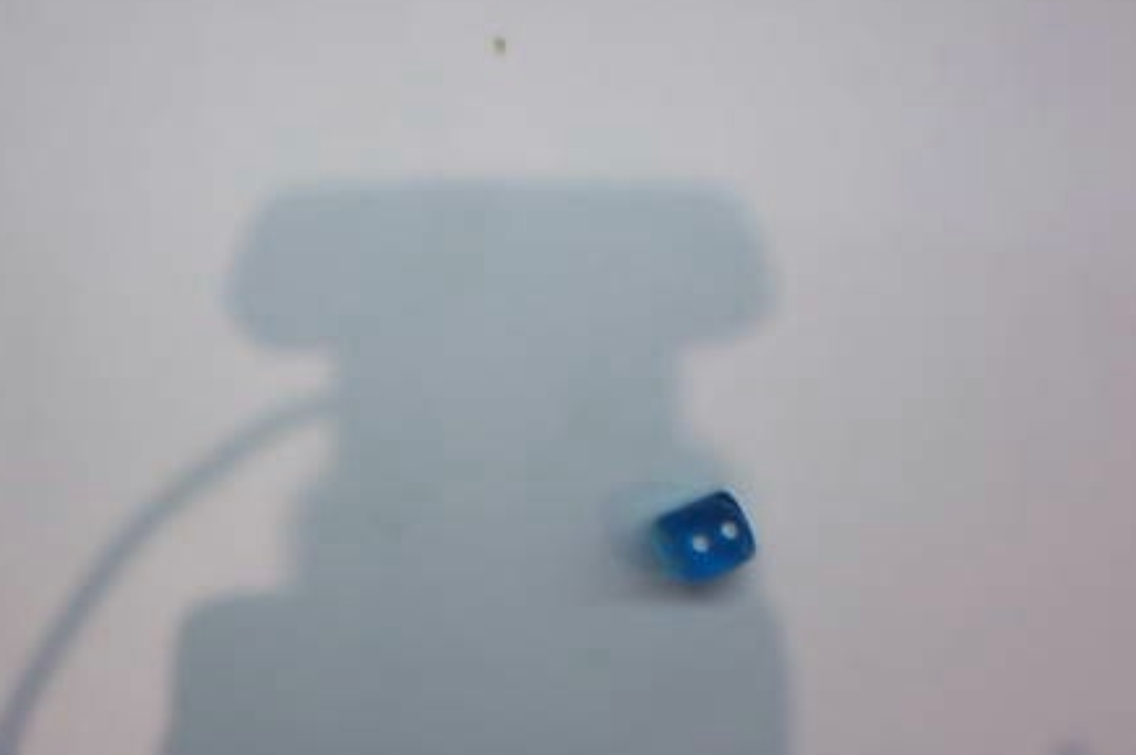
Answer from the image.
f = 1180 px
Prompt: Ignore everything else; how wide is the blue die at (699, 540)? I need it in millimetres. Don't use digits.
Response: Thirteen millimetres

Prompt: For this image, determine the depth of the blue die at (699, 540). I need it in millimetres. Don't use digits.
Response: One hundred seventy-six millimetres

